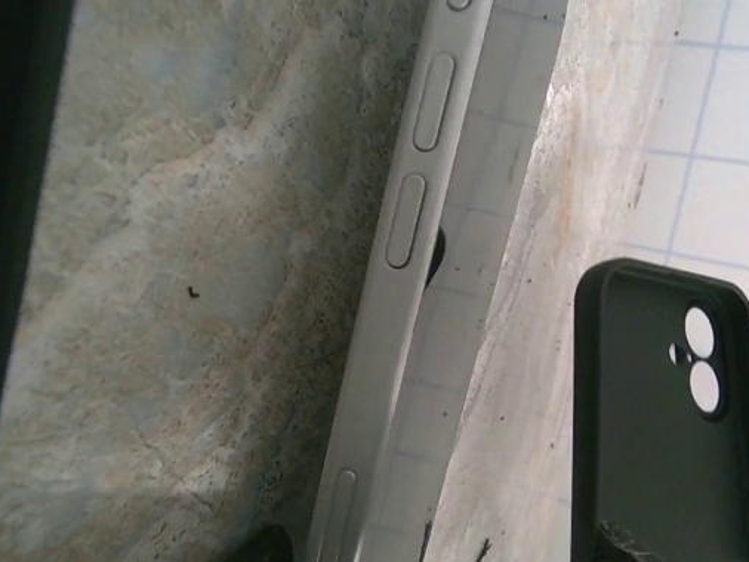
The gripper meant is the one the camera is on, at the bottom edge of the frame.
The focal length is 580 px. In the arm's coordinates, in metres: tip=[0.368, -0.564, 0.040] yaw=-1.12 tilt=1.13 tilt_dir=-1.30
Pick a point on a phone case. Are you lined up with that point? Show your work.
Phone case: at (665, 469)
Where the gripper would land if lowered straight down: (309, 503)
Gap right in the image ≈ 0.081 m
Gap up in the image ≈ -0.044 m (measured in the arm's xy plane; from this camera angle, the point appears above the landing spot)
Image right, in the arm's axes = (cos(yaw), sin(yaw)) = (cos(-1.12), sin(-1.12)) = (0.436, -0.900)
Image up, in the arm's axes = (-sin(yaw), cos(yaw)) = (0.900, 0.436)
Move = gap right × image right + gap up × image up = 0.081 × (0.436, -0.900) + (-0.044) × (0.900, 0.436) = (-0.004, -0.092) m
Goal = tip + move = (0.368, -0.564) + (-0.004, -0.092) = (0.364, -0.656) m
Distance to move = √((-0.004)² + (-0.092)²) = 0.092 m
Lined up (within 0.02 m)? 0.092 ≥ 0.02, so no
